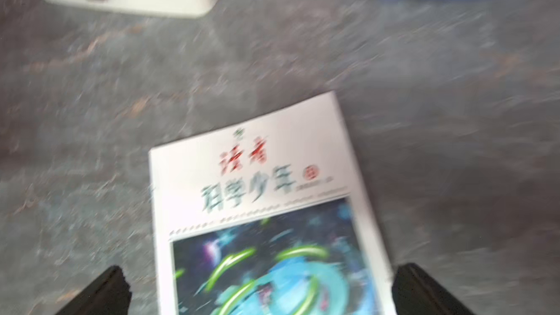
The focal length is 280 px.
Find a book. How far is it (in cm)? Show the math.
Position in the image: (276, 273)
Edges: (155, 249), (379, 234)
Size in pixels = √((379 - 155)² + (249 - 234)²) = 225 px
Physical size ≈ 19.6 cm
Distance from the camera = focal length × physical size / size in pixels = 280 × 19.6 / 225 = 24.4 cm
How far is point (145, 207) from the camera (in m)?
0.28
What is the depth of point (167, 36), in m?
0.34
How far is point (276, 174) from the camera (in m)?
0.26
